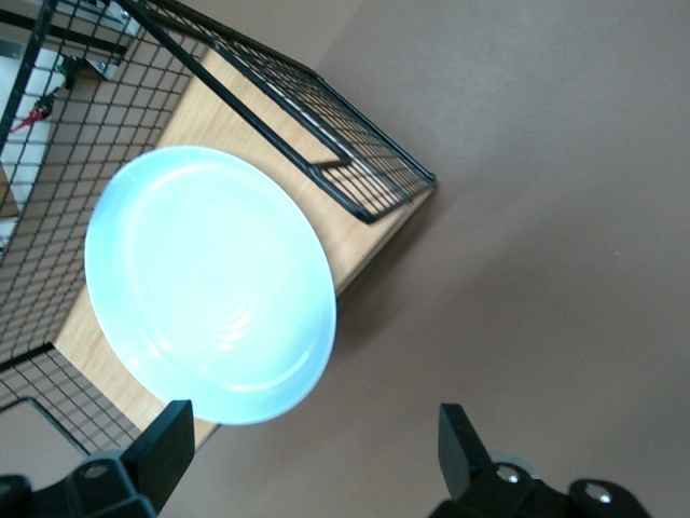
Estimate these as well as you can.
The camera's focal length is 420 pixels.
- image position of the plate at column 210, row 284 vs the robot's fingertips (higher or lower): Higher.
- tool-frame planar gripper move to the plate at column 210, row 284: 0.08 metres to the left, then 0.03 metres up.
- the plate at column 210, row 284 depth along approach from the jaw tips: 0.12 metres.
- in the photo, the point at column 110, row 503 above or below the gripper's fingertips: Below.
